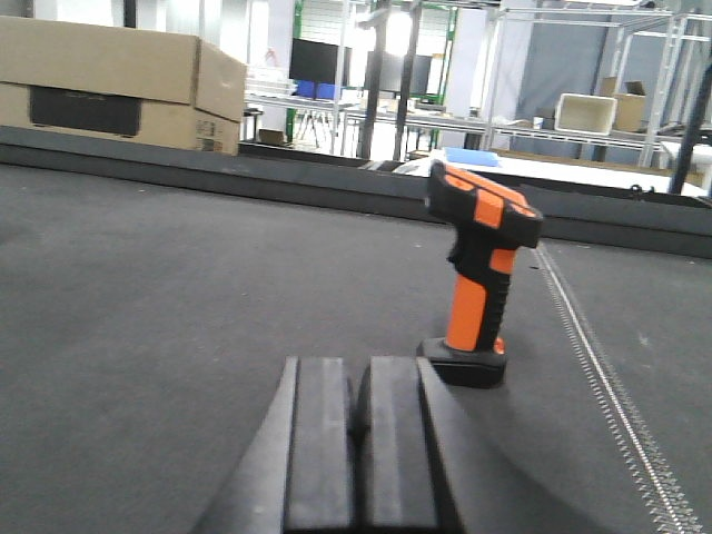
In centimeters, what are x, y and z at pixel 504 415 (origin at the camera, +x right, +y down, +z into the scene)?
(11.6, 12.7, 43.4)

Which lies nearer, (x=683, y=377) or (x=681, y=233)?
(x=683, y=377)

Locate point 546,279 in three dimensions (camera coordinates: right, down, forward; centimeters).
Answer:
(26.3, 3.7, 76.4)

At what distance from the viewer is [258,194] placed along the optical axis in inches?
42.05

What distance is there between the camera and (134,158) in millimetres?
1082

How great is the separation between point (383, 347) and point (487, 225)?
0.18m

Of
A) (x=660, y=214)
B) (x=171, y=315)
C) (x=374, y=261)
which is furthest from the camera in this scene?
(x=660, y=214)

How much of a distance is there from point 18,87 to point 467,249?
1.07 metres

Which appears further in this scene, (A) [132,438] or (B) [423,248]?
(B) [423,248]

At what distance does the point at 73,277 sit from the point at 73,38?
0.66 metres

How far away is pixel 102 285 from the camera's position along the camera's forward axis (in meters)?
0.61

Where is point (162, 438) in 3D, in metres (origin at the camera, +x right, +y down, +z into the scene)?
(-0.127, 0.123, 0.369)

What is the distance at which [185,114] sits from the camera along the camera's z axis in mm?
1092

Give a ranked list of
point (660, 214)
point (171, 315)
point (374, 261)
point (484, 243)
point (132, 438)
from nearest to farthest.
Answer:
1. point (132, 438)
2. point (484, 243)
3. point (171, 315)
4. point (374, 261)
5. point (660, 214)

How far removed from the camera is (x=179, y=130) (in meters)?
1.09

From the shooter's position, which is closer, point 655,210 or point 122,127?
point 655,210

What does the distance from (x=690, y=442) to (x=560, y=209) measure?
0.61 meters

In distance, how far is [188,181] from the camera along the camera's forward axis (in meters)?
1.08

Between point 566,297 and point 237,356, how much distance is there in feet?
1.42

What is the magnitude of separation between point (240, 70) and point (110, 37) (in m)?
0.32

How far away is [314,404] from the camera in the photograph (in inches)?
3.91

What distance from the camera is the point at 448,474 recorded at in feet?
0.27

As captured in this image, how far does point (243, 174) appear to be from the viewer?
1060mm
